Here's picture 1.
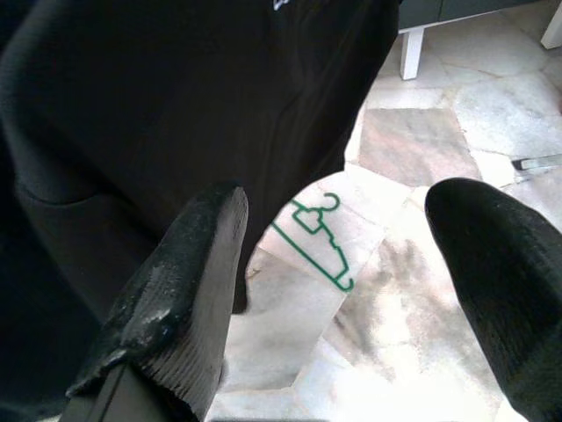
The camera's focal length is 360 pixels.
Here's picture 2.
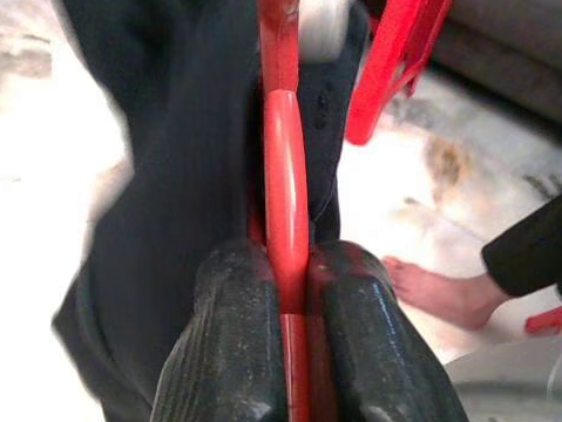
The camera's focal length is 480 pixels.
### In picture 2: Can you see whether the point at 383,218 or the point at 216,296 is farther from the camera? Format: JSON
{"result": "point at 383,218"}

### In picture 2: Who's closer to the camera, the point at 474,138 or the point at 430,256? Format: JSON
{"result": "point at 430,256"}

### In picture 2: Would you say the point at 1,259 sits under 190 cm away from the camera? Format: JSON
{"result": true}

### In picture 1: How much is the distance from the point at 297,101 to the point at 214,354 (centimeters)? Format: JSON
{"result_cm": 25.6}

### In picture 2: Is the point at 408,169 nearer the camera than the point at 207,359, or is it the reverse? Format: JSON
{"result": "point at 207,359"}

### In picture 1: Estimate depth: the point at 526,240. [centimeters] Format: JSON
{"result_cm": 6.4}

